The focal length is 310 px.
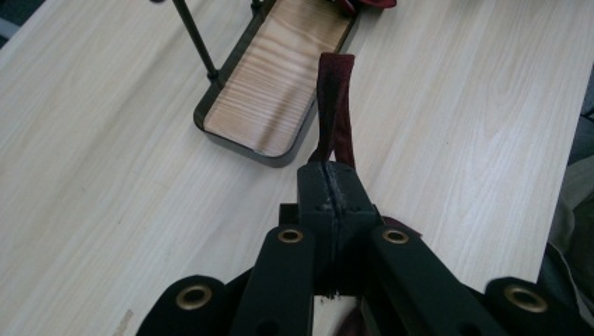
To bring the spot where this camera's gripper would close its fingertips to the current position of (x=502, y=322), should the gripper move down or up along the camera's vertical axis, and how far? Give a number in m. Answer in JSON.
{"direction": "down", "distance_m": 0.020}

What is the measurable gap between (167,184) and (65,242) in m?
0.10

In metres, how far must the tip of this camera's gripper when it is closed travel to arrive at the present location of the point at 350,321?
0.18

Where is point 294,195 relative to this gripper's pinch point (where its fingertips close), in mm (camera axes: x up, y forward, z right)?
(-17, 163, -12)

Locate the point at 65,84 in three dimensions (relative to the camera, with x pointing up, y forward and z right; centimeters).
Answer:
(9.3, 33.4, -25.7)

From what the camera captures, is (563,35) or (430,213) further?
(563,35)

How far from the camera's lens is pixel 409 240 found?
7.3cm

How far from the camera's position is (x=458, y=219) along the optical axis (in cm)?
26.2

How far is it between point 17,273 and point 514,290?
0.37m

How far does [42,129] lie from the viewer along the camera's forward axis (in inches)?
12.48

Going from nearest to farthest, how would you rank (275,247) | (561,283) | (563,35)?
(275,247) → (561,283) → (563,35)

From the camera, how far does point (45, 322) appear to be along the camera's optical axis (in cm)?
25.7

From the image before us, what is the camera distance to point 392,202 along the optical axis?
0.886ft

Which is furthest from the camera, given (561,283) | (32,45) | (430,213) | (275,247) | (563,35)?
(32,45)

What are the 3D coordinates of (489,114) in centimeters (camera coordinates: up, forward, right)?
(5.2, 29.0, 18.5)

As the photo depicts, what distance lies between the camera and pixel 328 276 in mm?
84

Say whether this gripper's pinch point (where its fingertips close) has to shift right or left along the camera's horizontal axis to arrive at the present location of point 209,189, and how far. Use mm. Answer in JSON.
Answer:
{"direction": "left", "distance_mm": 91}

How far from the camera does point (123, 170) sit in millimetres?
296

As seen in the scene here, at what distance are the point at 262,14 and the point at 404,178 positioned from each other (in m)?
0.23

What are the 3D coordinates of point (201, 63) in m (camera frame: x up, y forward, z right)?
(0.114, 0.331, -0.105)

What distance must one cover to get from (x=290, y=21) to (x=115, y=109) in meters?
0.21

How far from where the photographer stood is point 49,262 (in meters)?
0.27

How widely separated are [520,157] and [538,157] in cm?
1.6

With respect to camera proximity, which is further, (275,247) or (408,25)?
(408,25)

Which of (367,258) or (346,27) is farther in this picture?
(346,27)

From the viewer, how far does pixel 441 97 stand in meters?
0.30

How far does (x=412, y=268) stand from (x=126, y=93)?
34.9cm
